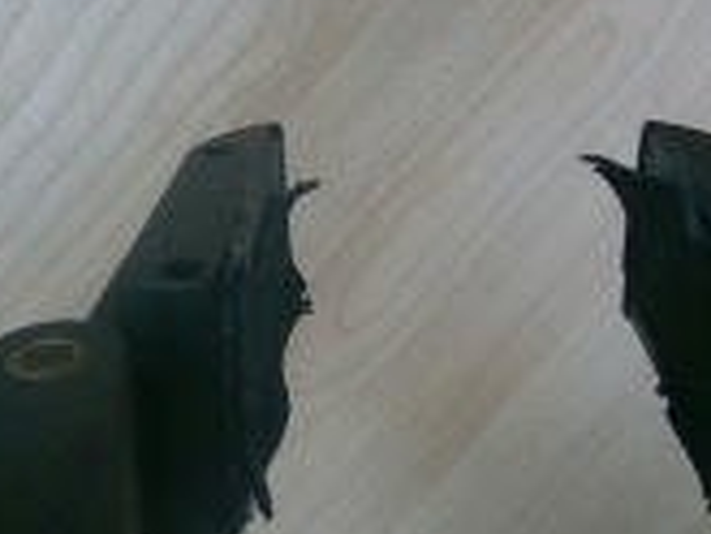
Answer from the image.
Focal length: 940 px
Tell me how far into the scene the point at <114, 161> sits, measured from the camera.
239 mm
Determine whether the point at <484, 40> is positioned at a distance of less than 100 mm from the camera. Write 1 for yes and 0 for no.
0
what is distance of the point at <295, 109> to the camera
234 mm
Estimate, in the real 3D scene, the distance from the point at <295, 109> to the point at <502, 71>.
53 mm
